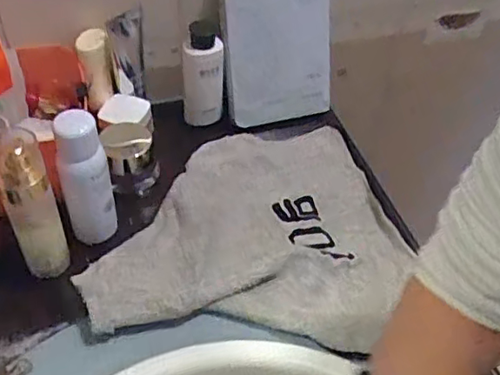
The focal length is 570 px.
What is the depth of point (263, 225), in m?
0.541
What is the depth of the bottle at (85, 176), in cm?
52.9
